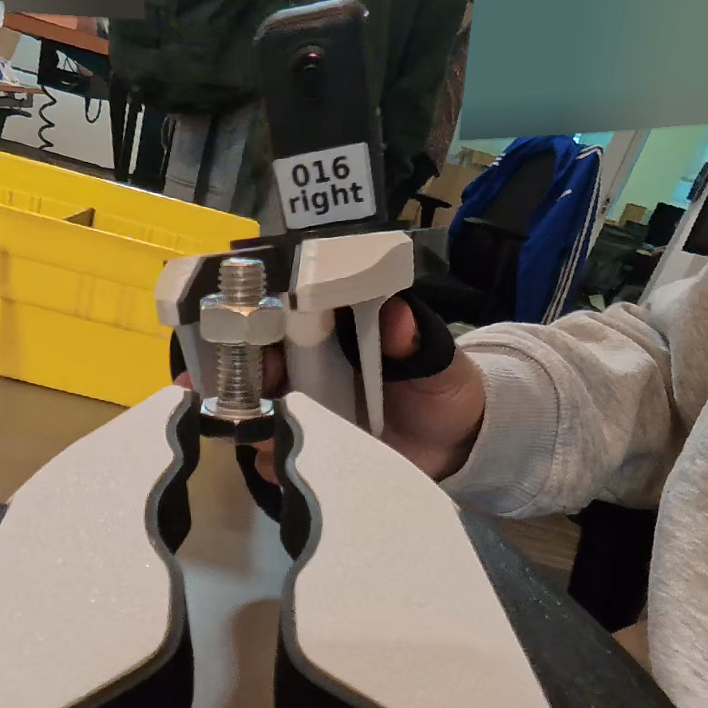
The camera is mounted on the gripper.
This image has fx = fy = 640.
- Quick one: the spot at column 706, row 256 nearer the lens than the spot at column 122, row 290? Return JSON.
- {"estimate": false}
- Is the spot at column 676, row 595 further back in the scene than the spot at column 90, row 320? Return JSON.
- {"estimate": false}
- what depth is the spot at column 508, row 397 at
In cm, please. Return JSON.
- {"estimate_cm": 30.3}
